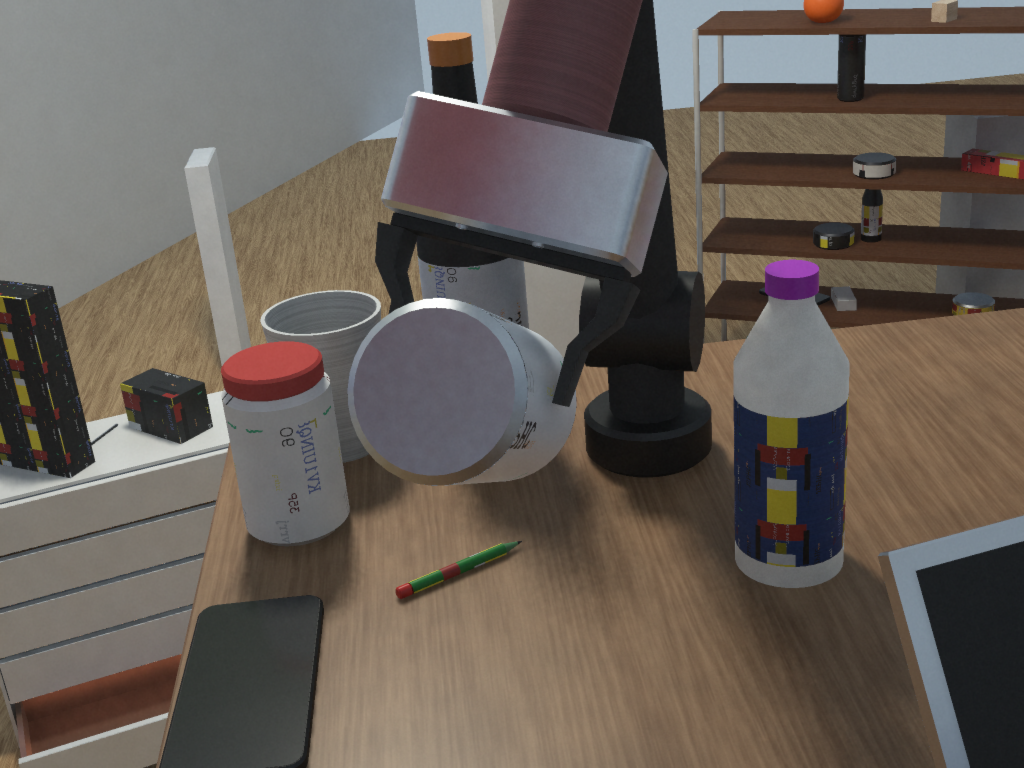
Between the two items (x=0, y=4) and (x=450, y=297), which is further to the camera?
(x=0, y=4)

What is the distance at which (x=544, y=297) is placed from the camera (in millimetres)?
2136

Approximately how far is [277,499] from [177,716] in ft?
0.597

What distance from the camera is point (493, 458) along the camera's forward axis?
0.506m

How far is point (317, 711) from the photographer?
71.7 centimetres

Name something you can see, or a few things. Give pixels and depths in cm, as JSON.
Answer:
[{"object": "jar", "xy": [284, 443], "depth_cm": 83.9}, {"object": "bottle", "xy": [790, 436], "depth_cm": 74.5}]

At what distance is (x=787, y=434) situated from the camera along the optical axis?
74.4 cm

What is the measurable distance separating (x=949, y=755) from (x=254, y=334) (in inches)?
122.15

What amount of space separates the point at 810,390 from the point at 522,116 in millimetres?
278

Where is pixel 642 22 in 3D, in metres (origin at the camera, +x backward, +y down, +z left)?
(-0.753, -0.208, -0.075)

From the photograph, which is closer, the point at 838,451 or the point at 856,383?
the point at 838,451

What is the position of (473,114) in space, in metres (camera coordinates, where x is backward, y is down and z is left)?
(-0.541, -0.112, 0.016)

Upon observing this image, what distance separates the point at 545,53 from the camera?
1.758ft

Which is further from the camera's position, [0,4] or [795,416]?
[0,4]

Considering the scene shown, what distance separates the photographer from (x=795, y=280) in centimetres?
72.4

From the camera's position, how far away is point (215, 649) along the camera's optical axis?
0.764m

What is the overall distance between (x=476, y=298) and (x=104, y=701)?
1.413 m

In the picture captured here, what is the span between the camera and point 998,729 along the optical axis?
0.476 meters
